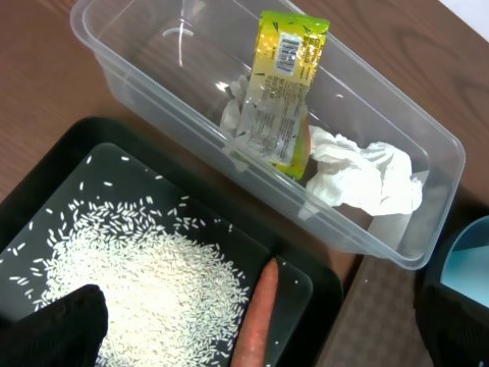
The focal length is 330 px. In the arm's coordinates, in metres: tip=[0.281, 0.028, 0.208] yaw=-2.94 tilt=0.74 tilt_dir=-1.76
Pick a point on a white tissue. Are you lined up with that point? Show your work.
White tissue: pixel (369, 178)
Spot straight below the gripper: (179, 270)
Error right in the image ≈ 0.162 m
Error up in the image ≈ 0.084 m
Image right, in the arm's axes = (cos(yaw), sin(yaw)) = (cos(-2.94), sin(-2.94)) = (-0.980, -0.200)
Image up, in the arm's axes = (-sin(yaw), cos(yaw)) = (0.200, -0.980)
Move = error right × image right + error up × image up = 0.162 × (-0.980, -0.200) + 0.084 × (0.200, -0.980) = (-0.142, -0.115) m
Target = tip + move = (0.281, 0.028) + (-0.142, -0.115) = (0.139, -0.087) m
Distance to move = √((-0.142)² + (-0.115)²) = 0.183 m
Lined up (within 0.02 m)? 0.183 ≥ 0.02, so no
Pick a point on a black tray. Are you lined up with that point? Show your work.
Black tray: pixel (22, 204)
Spot straight below the gripper: (179, 270)
Error right in the image ≈ -0.123 m
Error up in the image ≈ 0.051 m
Image right, in the arm's axes = (cos(yaw), sin(yaw)) = (cos(-2.94), sin(-2.94)) = (-0.980, -0.200)
Image up, in the arm's axes = (-sin(yaw), cos(yaw)) = (0.200, -0.980)
Move = error right × image right + error up × image up = -0.123 × (-0.980, -0.200) + 0.051 × (0.200, -0.980) = (0.131, -0.025) m
Target = tip + move = (0.281, 0.028) + (0.131, -0.025) = (0.412, 0.003) m
Distance to move = √(0.131² + (-0.025)²) = 0.133 m
Lined up (within 0.02 m)? 0.133 ≥ 0.02, so no
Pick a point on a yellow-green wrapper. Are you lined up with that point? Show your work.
Yellow-green wrapper: pixel (281, 92)
Spot straight below the gripper: (179, 270)
Error right in the image ≈ 0.067 m
Error up in the image ≈ 0.145 m
Image right, in the arm's axes = (cos(yaw), sin(yaw)) = (cos(-2.94), sin(-2.94)) = (-0.980, -0.200)
Image up, in the arm's axes = (-sin(yaw), cos(yaw)) = (0.200, -0.980)
Move = error right × image right + error up × image up = 0.067 × (-0.980, -0.200) + 0.145 × (0.200, -0.980) = (-0.037, -0.155) m
Target = tip + move = (0.281, 0.028) + (-0.037, -0.155) = (0.244, -0.127) m
Distance to move = √((-0.037)² + (-0.155)²) = 0.159 m
Lined up (within 0.02 m)? 0.159 ≥ 0.02, so no
